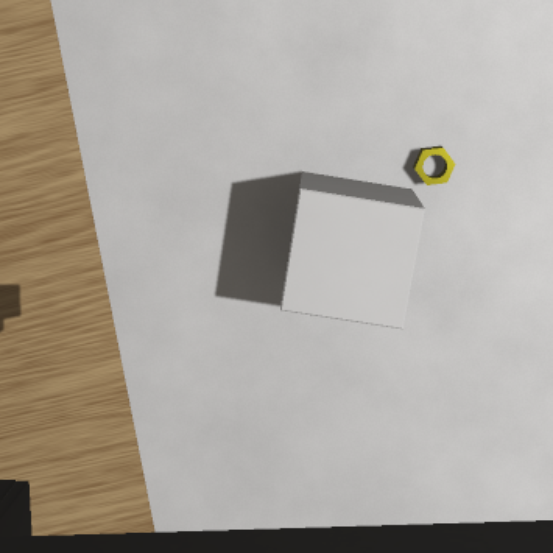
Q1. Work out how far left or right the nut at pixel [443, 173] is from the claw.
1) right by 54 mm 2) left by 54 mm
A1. 1

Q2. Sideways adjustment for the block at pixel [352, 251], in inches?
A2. Right by 0.5 in

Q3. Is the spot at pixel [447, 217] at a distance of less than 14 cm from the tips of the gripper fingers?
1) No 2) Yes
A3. 1

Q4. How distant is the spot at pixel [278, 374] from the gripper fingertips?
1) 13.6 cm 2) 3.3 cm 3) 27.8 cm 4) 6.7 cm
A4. 3

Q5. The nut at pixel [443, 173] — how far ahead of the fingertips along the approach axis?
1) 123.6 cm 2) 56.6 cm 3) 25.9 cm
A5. 3

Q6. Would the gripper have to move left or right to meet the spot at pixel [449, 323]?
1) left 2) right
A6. 2

